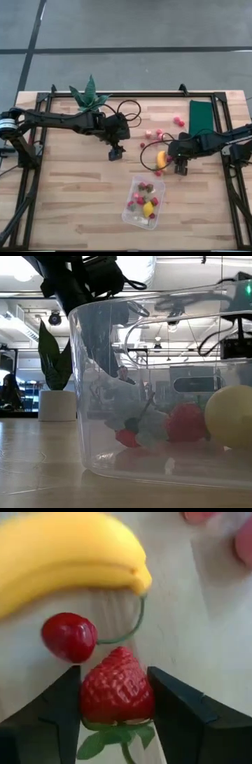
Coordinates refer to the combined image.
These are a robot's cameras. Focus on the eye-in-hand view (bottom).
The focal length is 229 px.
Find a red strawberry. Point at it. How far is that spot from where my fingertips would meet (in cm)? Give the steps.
Where the fingertips would meet: pixel (121, 676), depth: about 10.9 cm
Red strawberry: pixel (115, 692), depth: about 8.5 cm
Ahead = object depth - fingertip depth = 8.5 - 10.9 = -2.4 cm
Right of the fingertips: about -0.5 cm
Down from the fingertips: about 0.2 cm
Distance = sqrt(ahead^2 + right^2 + down^2) = sqrt((-2.4)^2 + (-0.5)^2 + 0.2^2) = 2.5 cm
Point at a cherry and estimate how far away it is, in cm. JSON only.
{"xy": [69, 637], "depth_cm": 9.9}
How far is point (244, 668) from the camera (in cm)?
13.0
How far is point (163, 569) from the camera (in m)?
0.126
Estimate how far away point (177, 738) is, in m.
0.076
